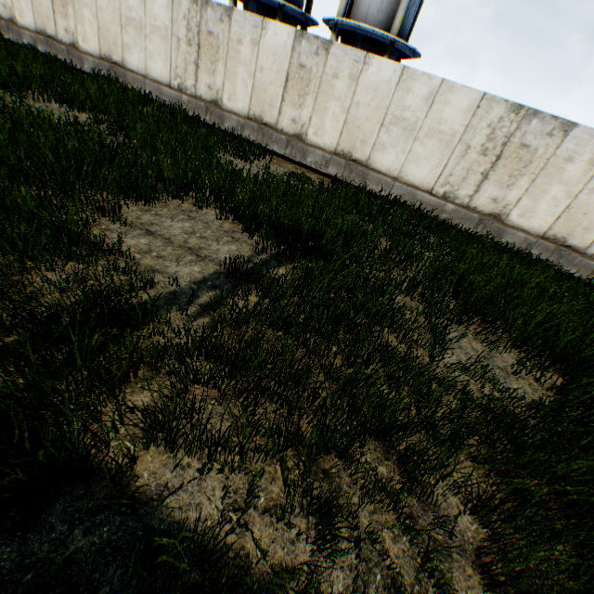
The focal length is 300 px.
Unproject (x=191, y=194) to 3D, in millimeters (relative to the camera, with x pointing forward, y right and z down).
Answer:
(6551, -2323, -2262)

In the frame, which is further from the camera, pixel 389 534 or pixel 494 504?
pixel 494 504

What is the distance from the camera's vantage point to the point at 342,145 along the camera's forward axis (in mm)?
10508

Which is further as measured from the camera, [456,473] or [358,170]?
[358,170]

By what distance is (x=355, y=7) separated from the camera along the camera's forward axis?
13531 millimetres

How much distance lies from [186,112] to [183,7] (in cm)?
330

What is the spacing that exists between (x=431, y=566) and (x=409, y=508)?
0.38 meters

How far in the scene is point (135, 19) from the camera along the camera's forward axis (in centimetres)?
1130

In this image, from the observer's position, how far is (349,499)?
7.57 feet

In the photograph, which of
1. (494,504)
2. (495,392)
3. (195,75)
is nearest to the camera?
(494,504)

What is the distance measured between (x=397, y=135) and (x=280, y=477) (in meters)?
10.5

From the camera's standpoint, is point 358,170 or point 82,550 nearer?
point 82,550

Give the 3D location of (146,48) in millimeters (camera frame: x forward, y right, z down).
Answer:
(11656, -5919, -9744)

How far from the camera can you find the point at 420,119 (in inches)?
366

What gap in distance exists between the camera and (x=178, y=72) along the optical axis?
11.6 meters

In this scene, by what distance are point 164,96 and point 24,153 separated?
913cm

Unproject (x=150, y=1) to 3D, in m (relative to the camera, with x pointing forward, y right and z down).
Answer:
(10.80, -5.31, -10.75)

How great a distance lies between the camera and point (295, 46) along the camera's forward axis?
31.8 ft

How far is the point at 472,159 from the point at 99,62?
1539cm

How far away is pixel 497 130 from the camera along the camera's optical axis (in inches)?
343

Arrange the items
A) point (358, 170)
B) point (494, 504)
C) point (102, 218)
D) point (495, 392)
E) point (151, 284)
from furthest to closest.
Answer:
1. point (358, 170)
2. point (102, 218)
3. point (495, 392)
4. point (151, 284)
5. point (494, 504)

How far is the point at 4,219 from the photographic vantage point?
3.80 meters

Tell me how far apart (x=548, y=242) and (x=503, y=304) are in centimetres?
559
